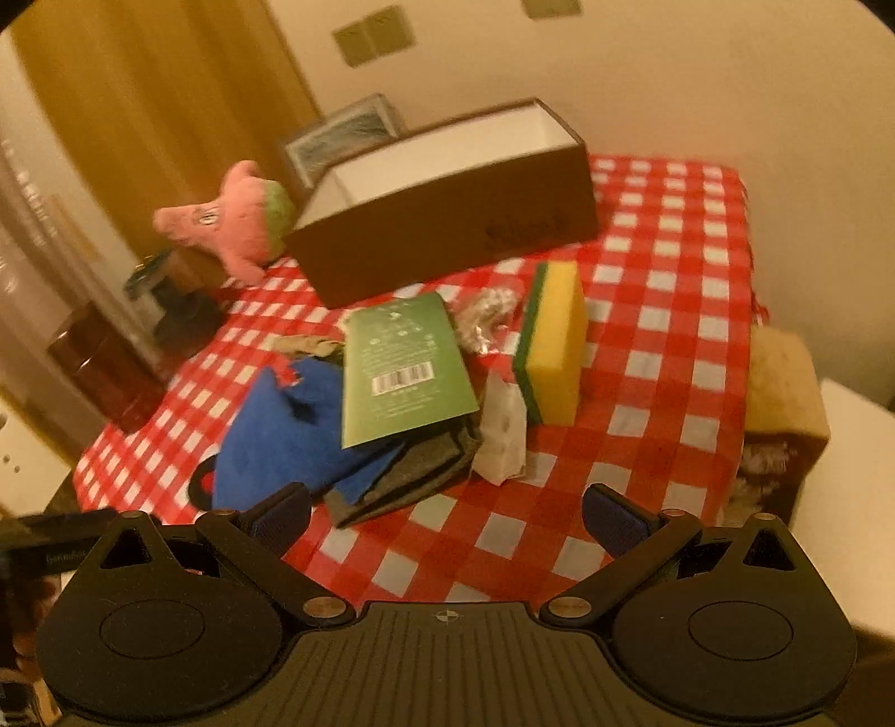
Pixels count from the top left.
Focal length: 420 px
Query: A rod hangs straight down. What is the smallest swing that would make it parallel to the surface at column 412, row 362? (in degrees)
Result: 81°
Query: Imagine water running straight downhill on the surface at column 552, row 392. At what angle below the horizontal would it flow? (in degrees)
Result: 89°
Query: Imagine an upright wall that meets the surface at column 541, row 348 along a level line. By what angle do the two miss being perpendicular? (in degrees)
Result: 1°
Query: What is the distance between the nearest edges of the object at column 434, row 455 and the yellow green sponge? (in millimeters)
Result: 38 millimeters
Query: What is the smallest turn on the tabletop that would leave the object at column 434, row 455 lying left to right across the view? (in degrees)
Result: 21°
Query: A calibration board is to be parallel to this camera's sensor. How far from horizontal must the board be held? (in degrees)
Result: 46°
